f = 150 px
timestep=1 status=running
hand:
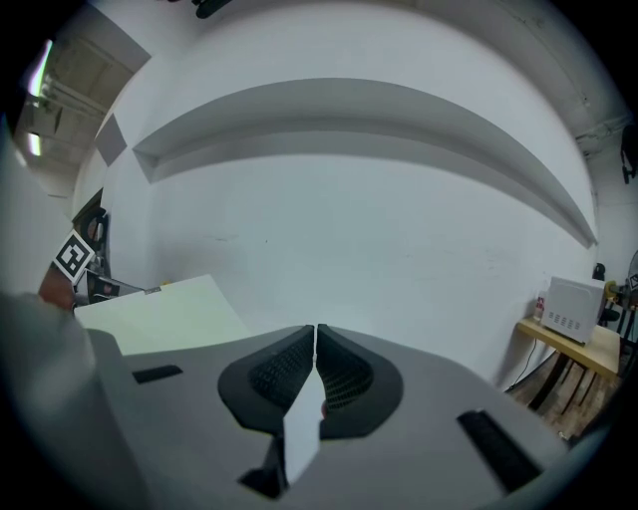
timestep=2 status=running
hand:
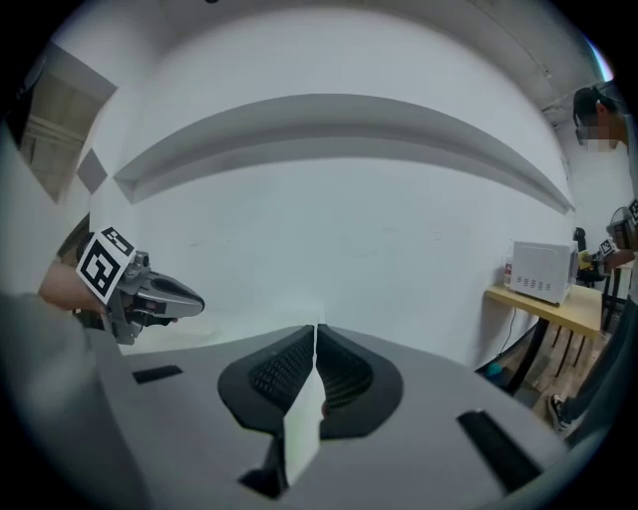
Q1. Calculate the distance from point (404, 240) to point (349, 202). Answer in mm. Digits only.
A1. 260

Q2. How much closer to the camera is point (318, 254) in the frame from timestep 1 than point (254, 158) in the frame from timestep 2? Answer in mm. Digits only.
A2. 74

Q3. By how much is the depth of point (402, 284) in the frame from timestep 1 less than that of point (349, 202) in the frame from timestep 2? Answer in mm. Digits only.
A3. 102

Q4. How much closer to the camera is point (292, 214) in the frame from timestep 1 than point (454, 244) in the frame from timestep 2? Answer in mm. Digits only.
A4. 97

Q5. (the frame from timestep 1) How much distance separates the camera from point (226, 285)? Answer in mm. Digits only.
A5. 471

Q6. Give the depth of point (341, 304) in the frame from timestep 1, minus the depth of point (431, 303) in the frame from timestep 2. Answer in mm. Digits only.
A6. -116

